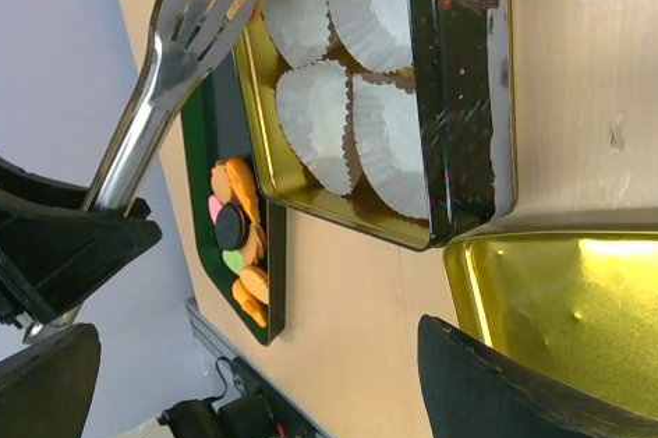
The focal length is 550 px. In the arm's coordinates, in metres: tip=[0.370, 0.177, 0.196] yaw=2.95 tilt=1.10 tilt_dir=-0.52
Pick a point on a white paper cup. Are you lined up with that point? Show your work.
White paper cup: at (311, 94)
Going straight down, the gripper lands at: (637, 193)
Gap right in the image ≈ -0.207 m
Gap up in the image ≈ -0.012 m, ignoring height (the point only appears above the landing spot because of the viewpoint)
Image right, in the arm's axes = (cos(yaw), sin(yaw)) = (cos(2.95), sin(2.95)) = (-0.982, 0.190)
Image up, in the arm's axes = (-sin(yaw), cos(yaw)) = (-0.190, -0.982)
Move = gap right × image right + gap up × image up = -0.207 × (-0.982, 0.190) + (-0.012) × (-0.190, -0.982) = (0.206, -0.028) m
Goal = tip + move = (0.370, 0.177) + (0.206, -0.028) = (0.576, 0.149) m
Distance to move = √(0.206² + (-0.028)²) = 0.208 m
Lined up (within 0.02 m)? 0.208 ≥ 0.02, so no
